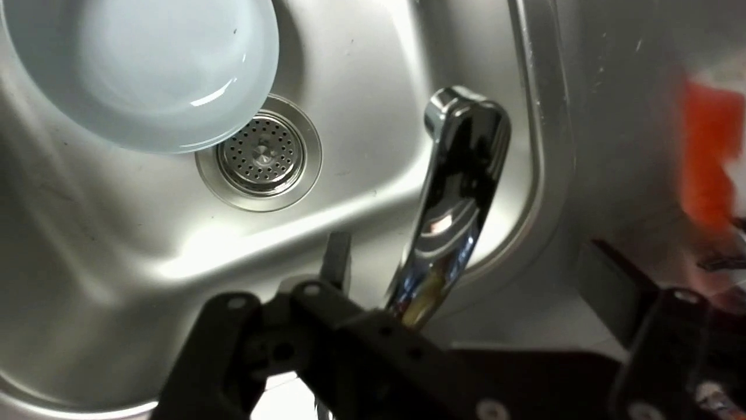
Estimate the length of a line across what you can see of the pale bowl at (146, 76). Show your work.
Actual span ≈ 18.6 cm
Edge pixels: (30, 76), (274, 76)
Apparent span = 274 − 30 = 244 px
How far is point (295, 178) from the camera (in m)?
0.445
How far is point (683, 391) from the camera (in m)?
0.074
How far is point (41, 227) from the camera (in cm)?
38.6
